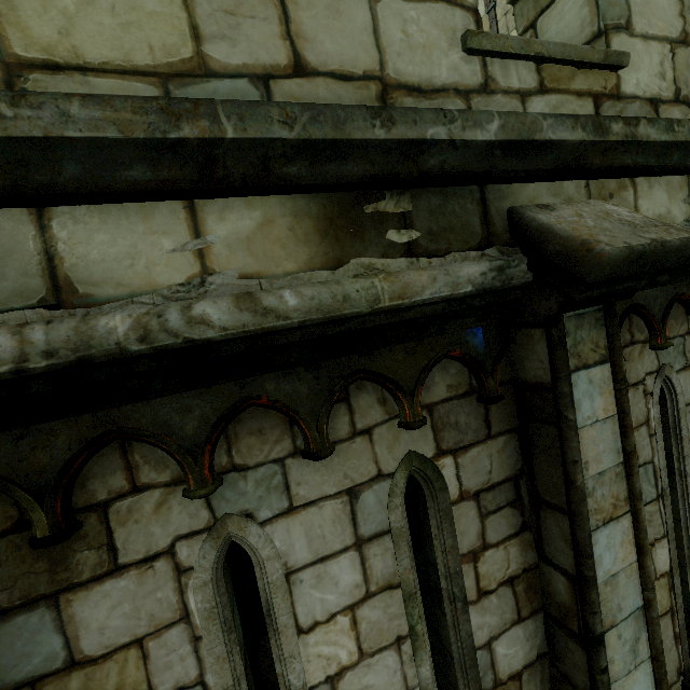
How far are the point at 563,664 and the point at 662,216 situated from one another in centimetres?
292

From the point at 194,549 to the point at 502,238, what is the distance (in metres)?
2.10

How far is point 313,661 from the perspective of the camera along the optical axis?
5.58 feet

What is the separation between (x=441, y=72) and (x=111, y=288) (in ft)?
5.79

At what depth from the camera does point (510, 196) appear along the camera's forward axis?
182 centimetres

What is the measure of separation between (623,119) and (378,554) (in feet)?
8.91

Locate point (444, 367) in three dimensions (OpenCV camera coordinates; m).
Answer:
(0.56, 0.13, 1.95)

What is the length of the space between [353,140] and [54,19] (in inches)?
41.8

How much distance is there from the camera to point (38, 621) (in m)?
1.33

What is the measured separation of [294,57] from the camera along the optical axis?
142 cm

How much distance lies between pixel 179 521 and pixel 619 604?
2.52m

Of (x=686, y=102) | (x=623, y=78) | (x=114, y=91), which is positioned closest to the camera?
(x=114, y=91)

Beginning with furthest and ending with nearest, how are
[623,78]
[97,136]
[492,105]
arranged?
1. [623,78]
2. [492,105]
3. [97,136]

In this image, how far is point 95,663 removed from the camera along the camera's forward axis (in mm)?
1396

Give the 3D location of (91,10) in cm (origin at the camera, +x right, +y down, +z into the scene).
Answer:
(-88, -116, 119)

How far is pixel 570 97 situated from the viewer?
1.97 metres

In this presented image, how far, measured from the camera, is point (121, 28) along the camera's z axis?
1.22 metres

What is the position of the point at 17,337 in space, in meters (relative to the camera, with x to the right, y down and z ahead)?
(-1.04, -0.02, 1.10)

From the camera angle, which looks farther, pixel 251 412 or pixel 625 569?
pixel 625 569

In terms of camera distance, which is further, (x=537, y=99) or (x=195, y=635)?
(x=537, y=99)

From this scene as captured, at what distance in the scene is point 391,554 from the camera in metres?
1.84

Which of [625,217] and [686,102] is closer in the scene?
[625,217]

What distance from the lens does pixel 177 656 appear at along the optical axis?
4.89 ft
